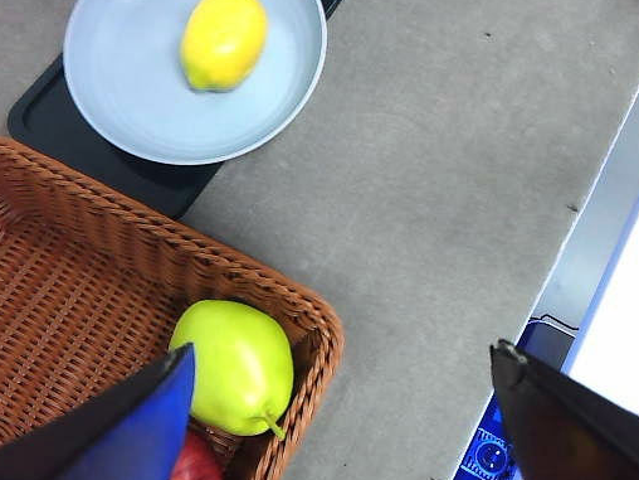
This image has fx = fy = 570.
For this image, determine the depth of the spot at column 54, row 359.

Close to 39.7 centimeters.

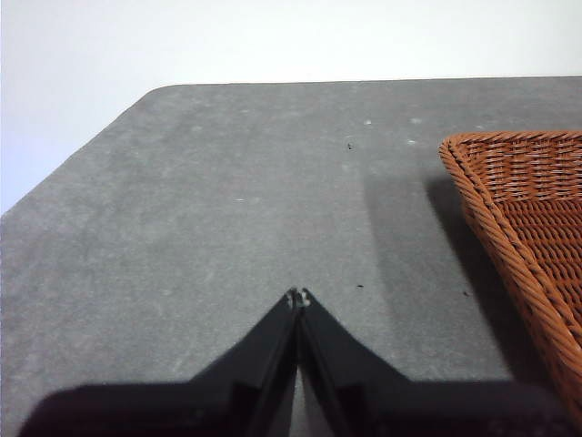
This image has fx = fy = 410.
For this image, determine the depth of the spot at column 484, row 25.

Close to 67.1 centimeters.

